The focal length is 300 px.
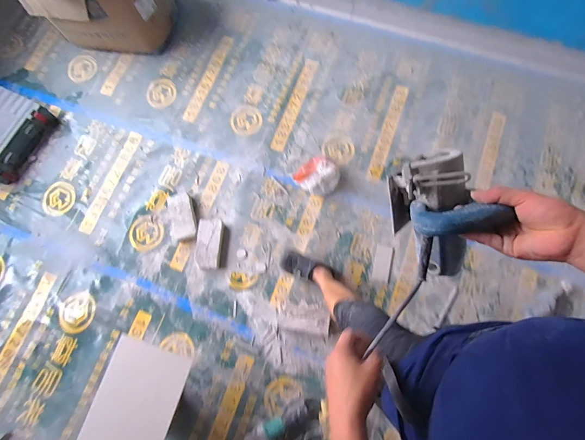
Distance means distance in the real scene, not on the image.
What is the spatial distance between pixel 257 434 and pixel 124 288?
32.60 inches

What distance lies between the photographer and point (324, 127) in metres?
1.496

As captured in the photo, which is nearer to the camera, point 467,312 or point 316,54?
point 467,312

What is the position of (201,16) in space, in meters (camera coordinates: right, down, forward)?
(-0.496, -1.110, 1.659)

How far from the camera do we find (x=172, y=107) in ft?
5.195

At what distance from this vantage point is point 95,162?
59.89 inches

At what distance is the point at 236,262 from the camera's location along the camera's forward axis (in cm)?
136.9

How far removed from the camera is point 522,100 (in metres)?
1.523

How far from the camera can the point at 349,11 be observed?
159.0 cm

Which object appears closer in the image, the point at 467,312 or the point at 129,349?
the point at 129,349

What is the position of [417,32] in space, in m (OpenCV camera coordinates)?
(0.638, -0.957, 1.556)

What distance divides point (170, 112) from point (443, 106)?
1377mm

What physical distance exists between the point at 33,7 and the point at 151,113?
2.261 feet

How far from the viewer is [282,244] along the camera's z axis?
1390mm

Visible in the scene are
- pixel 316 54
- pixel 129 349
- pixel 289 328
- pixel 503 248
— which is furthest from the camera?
pixel 316 54

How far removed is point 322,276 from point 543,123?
1341 mm

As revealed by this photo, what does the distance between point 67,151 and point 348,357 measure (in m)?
1.736

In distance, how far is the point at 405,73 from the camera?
154.4 cm

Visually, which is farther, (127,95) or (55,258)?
(127,95)

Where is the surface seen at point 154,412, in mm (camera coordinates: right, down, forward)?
(-515, 718, 1136)

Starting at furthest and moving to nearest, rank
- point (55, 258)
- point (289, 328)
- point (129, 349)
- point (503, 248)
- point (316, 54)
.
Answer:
point (316, 54) > point (55, 258) > point (289, 328) > point (129, 349) > point (503, 248)

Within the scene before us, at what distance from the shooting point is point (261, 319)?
51.14 inches

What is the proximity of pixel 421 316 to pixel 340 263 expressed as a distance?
395mm
